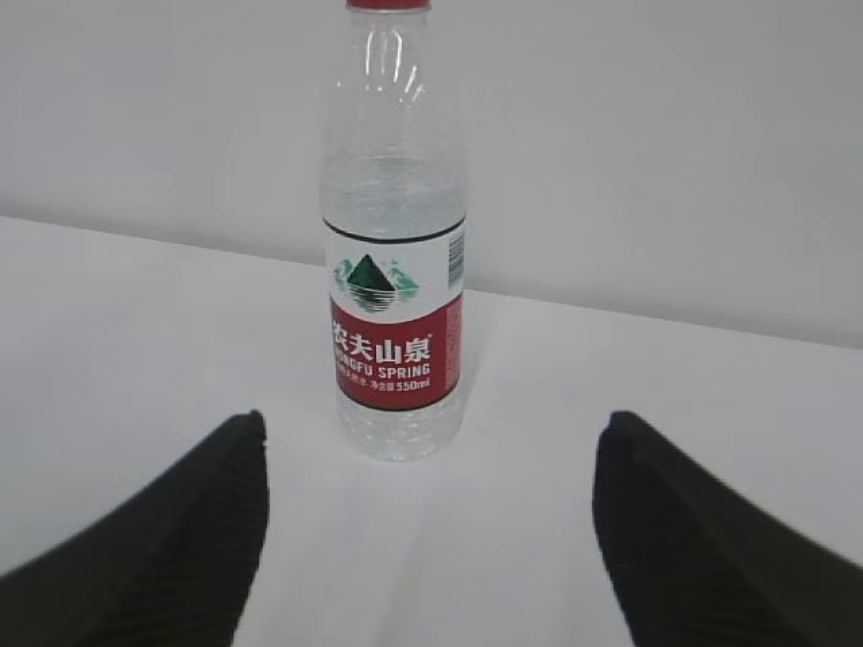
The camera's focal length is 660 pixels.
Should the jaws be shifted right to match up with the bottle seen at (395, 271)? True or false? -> False
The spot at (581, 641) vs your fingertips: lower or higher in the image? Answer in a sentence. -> In the image, the spot at (581, 641) appears lower than the fingertips.
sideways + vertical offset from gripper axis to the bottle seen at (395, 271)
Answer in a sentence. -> It's 0.010 m left and 0.029 m down in the gripper's frame.
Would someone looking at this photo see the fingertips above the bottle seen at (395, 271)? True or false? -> False.
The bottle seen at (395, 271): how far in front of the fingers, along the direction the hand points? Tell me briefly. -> 0.152 m from the fingertips.
